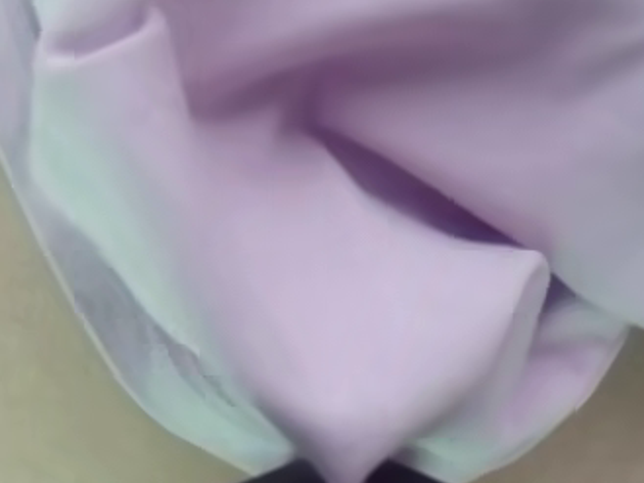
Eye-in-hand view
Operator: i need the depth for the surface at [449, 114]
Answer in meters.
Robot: 0.129 meters
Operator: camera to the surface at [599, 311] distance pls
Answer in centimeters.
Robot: 14.0 centimeters
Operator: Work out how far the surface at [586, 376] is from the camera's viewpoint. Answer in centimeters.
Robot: 13.9 centimeters
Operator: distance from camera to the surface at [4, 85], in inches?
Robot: 4.8 inches
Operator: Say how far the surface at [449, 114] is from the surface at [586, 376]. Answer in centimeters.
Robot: 6.4 centimeters
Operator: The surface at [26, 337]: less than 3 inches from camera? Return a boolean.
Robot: false
